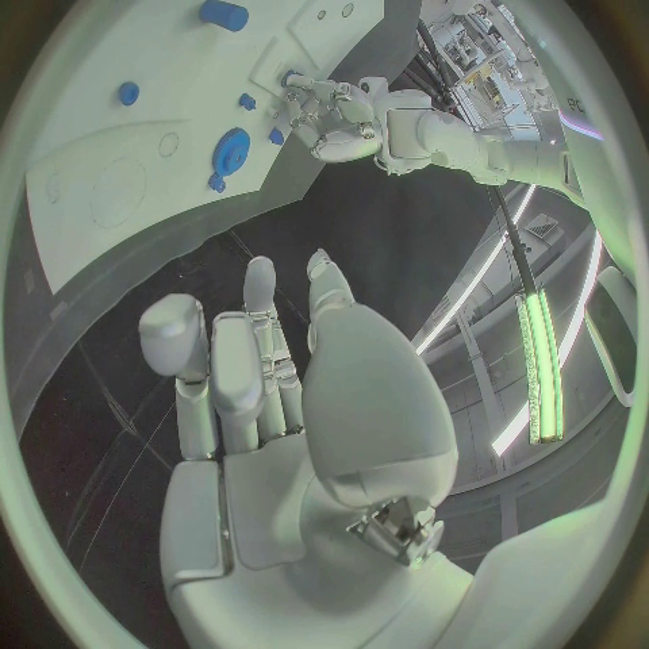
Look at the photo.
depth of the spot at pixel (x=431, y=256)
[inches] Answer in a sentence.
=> The spot at pixel (x=431, y=256) appears at a camera distance of 42.7 in.
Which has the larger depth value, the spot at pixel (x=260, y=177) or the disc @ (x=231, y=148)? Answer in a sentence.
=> Comparing how far the spot at pixel (x=260, y=177) and the disc @ (x=231, y=148) are from the camera, the farther is the spot at pixel (x=260, y=177).
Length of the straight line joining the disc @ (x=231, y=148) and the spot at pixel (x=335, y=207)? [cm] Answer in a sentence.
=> Taking depth into account, the disc @ (x=231, y=148) and the spot at pixel (x=335, y=207) are 84.2 cm apart.
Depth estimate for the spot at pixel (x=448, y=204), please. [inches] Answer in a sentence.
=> The depth of the spot at pixel (x=448, y=204) is 37.6 in.
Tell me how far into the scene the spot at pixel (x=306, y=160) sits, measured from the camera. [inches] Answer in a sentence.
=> From where the picture was taken, the spot at pixel (x=306, y=160) is about 18.2 in away.
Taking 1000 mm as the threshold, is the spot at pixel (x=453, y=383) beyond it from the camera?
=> yes
